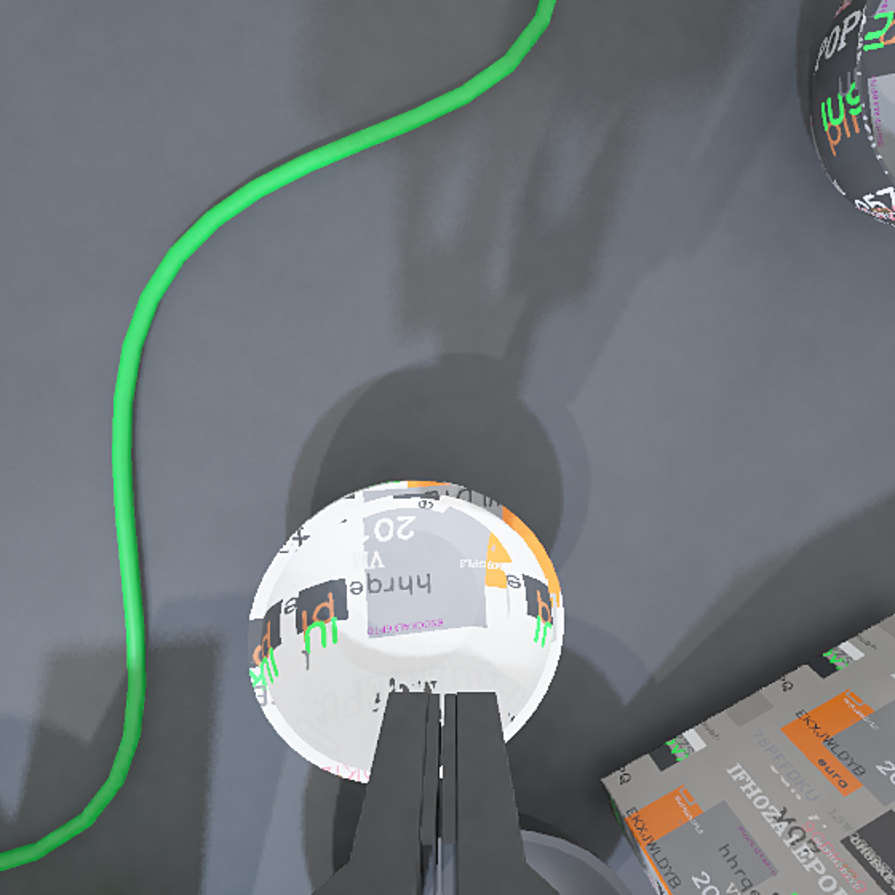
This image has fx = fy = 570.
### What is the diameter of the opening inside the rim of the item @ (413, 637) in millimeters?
78

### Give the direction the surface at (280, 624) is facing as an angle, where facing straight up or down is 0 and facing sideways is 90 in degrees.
56

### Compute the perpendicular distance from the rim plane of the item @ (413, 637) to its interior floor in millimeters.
23

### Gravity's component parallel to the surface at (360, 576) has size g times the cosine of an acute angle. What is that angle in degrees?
90

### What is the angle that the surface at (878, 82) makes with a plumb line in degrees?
90

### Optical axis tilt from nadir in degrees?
13

